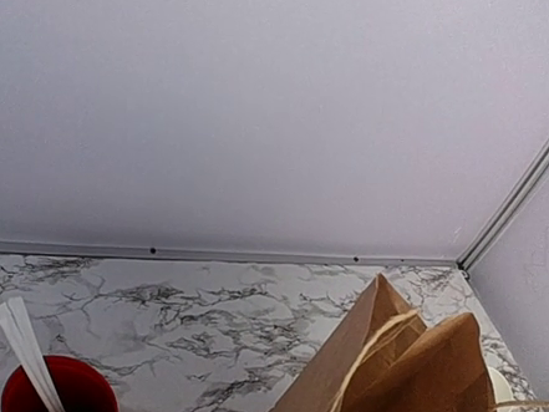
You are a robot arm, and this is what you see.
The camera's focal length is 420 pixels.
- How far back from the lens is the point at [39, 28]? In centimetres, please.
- Estimated at 41.7 centimetres.
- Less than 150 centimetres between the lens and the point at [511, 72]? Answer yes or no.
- Yes
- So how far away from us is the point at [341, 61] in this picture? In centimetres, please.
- I'd estimate 56.5 centimetres.
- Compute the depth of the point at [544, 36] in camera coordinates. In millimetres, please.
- Somewhere near 607 millimetres.
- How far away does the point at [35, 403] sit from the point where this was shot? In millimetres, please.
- About 340 millimetres.
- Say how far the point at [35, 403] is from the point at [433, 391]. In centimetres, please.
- Close to 38.4 centimetres.
